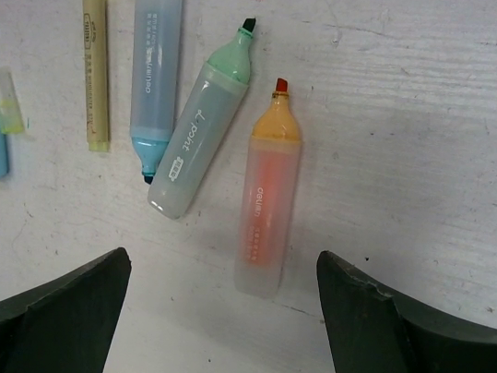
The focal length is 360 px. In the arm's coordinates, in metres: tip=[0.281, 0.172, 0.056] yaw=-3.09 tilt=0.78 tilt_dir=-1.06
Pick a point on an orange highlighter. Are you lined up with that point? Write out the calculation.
Orange highlighter: at (269, 204)
Where the gripper would land if lowered straight down: (248, 242)
Offset right in the image ~ 0.010 m
Offset up in the image ~ 0.019 m
Image right, in the arm's axes = (cos(yaw), sin(yaw)) = (cos(-3.09), sin(-3.09)) = (-0.999, -0.052)
Image up, in the arm's axes = (-sin(yaw), cos(yaw)) = (0.052, -0.999)
Move = offset right * image right + offset up * image up = 0.010 * (-0.999, -0.052) + 0.019 * (0.052, -0.999) = (-0.009, -0.020) m
Target = tip + move = (0.281, 0.172) + (-0.009, -0.020) = (0.272, 0.152) m
Distance to move = sqrt((-0.009)**2 + (-0.020)**2) = 0.022 m
Lined up (within 0.02 m)? 0.022 >= 0.02, so no
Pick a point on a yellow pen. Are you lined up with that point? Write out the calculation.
Yellow pen: at (95, 70)
Where the gripper would land if lowered straight down: (248, 242)
Offset right in the image ~ -0.090 m
Offset up in the image ~ 0.085 m
Image right, in the arm's axes = (cos(yaw), sin(yaw)) = (cos(-3.09), sin(-3.09)) = (-0.999, -0.052)
Image up, in the arm's axes = (-sin(yaw), cos(yaw)) = (0.052, -0.999)
Move = offset right * image right + offset up * image up = -0.090 * (-0.999, -0.052) + 0.085 * (0.052, -0.999) = (0.094, -0.080) m
Target = tip + move = (0.281, 0.172) + (0.094, -0.080) = (0.375, 0.092) m
Distance to move = sqrt(0.094**2 + (-0.080)**2) = 0.123 m
Lined up (within 0.02 m)? 0.123 >= 0.02, so no
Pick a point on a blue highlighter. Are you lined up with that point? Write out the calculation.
Blue highlighter: at (156, 66)
Where the gripper would land if lowered straight down: (248, 242)
Offset right in the image ~ -0.048 m
Offset up in the image ~ 0.083 m
Image right, in the arm's axes = (cos(yaw), sin(yaw)) = (cos(-3.09), sin(-3.09)) = (-0.999, -0.052)
Image up, in the arm's axes = (-sin(yaw), cos(yaw)) = (0.052, -0.999)
Move = offset right * image right + offset up * image up = -0.048 * (-0.999, -0.052) + 0.083 * (0.052, -0.999) = (0.052, -0.080) m
Target = tip + move = (0.281, 0.172) + (0.052, -0.080) = (0.333, 0.092) m
Distance to move = sqrt(0.052**2 + (-0.080)**2) = 0.095 m
Lined up (within 0.02 m)? 0.095 >= 0.02, so no
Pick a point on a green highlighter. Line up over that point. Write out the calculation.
Green highlighter: at (205, 139)
Where the gripper would land if lowered straight down: (248, 242)
Offset right in the image ~ -0.023 m
Offset up in the image ~ 0.048 m
Image right, in the arm's axes = (cos(yaw), sin(yaw)) = (cos(-3.09), sin(-3.09)) = (-0.999, -0.052)
Image up, in the arm's axes = (-sin(yaw), cos(yaw)) = (0.052, -0.999)
Move = offset right * image right + offset up * image up = -0.023 * (-0.999, -0.052) + 0.048 * (0.052, -0.999) = (0.025, -0.047) m
Target = tip + move = (0.281, 0.172) + (0.025, -0.047) = (0.306, 0.125) m
Distance to move = sqrt(0.025**2 + (-0.047)**2) = 0.053 m
Lined up to begin with (within 0.02 m)? 0.053 >= 0.02, so no
